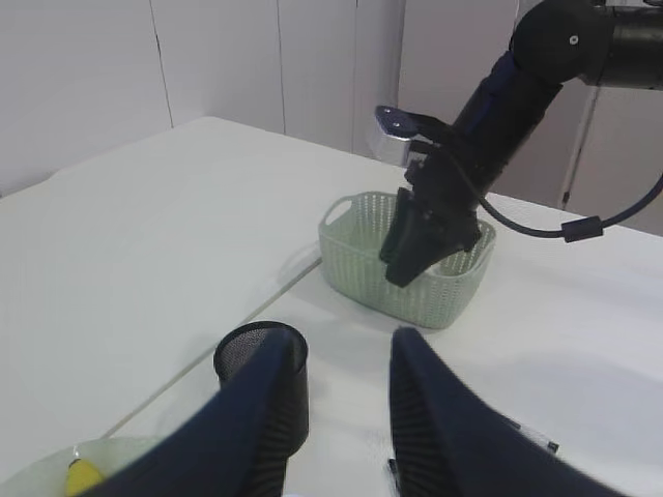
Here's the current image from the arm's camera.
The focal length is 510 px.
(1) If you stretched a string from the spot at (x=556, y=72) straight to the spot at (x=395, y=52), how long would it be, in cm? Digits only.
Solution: 173.4
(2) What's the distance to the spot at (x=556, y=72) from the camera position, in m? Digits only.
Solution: 0.406
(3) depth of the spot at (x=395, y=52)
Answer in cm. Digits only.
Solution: 203.5
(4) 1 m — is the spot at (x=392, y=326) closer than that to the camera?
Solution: Yes
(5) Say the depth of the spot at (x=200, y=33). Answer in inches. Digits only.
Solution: 47.9
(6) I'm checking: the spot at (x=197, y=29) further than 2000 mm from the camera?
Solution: No
